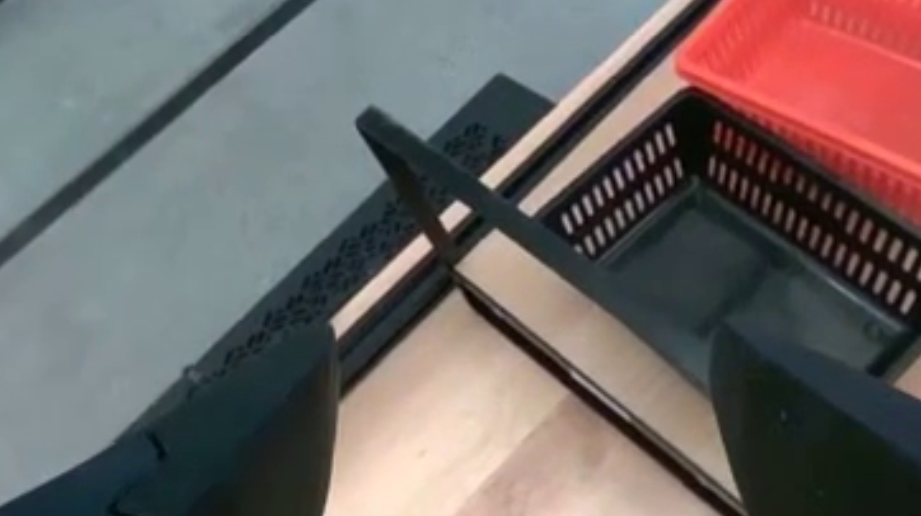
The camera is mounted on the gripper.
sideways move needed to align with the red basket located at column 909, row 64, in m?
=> Close to 0.236 m right.
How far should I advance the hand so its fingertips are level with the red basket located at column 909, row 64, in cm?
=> Approx. 34.2 cm.
